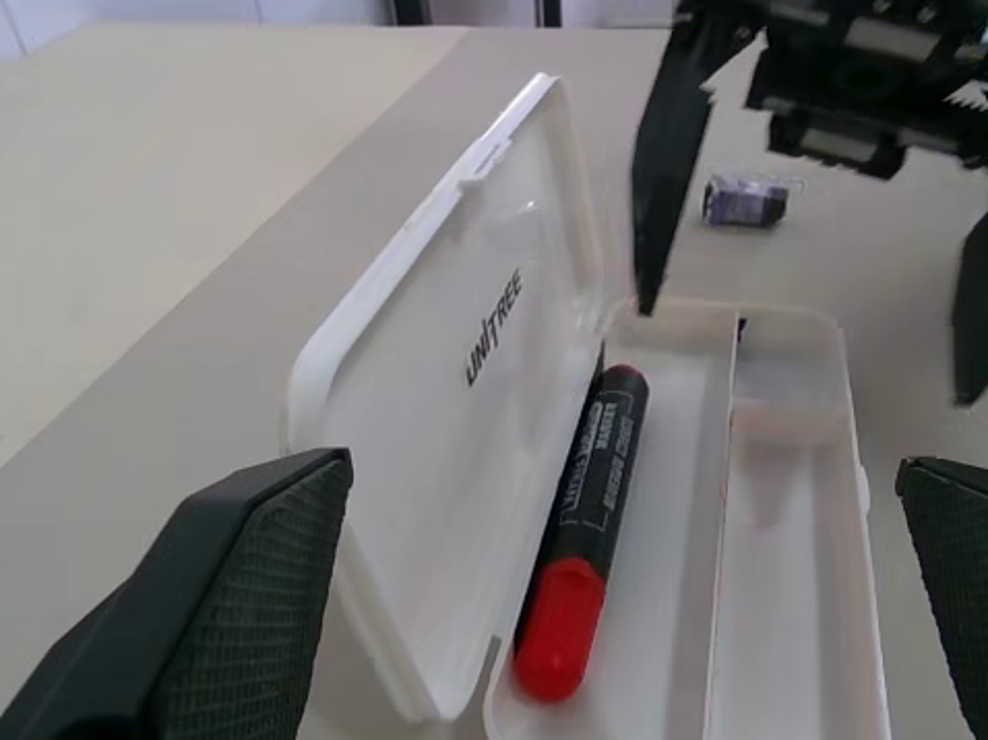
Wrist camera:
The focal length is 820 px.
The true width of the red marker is 17 millimetres.
